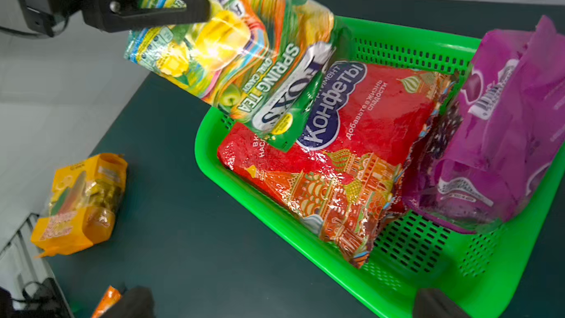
Input: The purple bag @ x=501, y=131 is the goal; which way does the red bag @ x=334, y=177 move relative to the camera: farther or closer?
Output: closer
Input: In terms of the image's left and right, which way does the basket @ x=422, y=256 go to reach the red bag @ x=334, y=177?
Output: left
Input: To put the purple bag @ x=501, y=131 where the red bag @ x=334, y=177 is, should it go right or left in the photo?
Output: left
Input: To get the basket @ x=422, y=256 over to the purple bag @ x=501, y=131, would it have to move closer to the camera or farther from the camera?
Output: closer
Input: With respect to the image's vertical axis, is the basket @ x=422, y=256 displaced down or up from the purple bag @ x=501, y=131?
Output: down
